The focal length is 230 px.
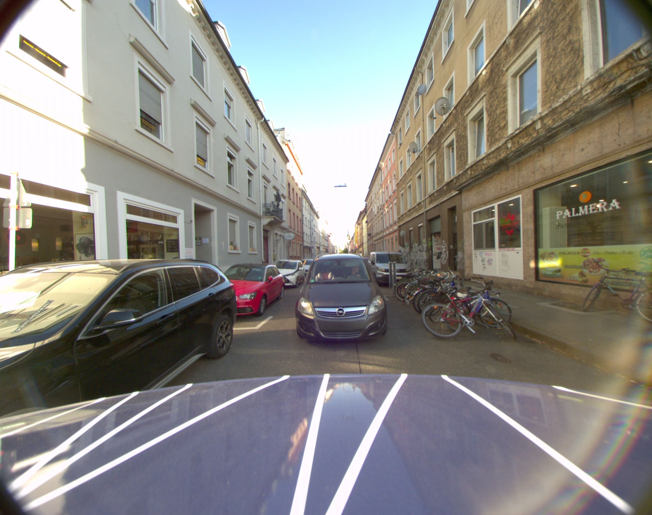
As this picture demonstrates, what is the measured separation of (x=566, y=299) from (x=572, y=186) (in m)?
2.89

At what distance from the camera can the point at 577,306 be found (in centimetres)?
569

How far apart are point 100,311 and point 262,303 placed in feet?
15.1

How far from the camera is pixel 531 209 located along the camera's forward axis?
23.0ft

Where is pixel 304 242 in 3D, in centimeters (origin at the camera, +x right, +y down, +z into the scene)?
(-345, -259, 3435)

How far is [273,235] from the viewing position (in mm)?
19919

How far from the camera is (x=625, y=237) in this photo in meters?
8.56

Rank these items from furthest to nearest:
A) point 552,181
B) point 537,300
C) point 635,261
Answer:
point 537,300 → point 552,181 → point 635,261

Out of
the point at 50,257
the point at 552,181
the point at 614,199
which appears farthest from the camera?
the point at 50,257

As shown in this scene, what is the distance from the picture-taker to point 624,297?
15.4 feet

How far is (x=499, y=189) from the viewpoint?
8.36 metres

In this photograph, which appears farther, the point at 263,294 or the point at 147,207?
the point at 147,207

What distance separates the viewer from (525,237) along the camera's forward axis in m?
7.22

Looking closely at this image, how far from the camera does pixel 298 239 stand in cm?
3075

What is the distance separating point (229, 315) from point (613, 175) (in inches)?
336

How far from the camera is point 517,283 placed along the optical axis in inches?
302

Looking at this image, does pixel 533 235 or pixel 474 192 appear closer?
pixel 533 235

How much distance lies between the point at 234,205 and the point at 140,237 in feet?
15.0

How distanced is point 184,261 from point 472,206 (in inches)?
480

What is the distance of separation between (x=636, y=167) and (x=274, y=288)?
29.3ft

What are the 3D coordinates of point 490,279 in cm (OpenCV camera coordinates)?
(646, 78, 906)

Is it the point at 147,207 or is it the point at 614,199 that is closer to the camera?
the point at 147,207

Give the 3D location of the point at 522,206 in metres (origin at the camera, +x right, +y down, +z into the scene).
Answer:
(6.19, -1.68, 7.26)
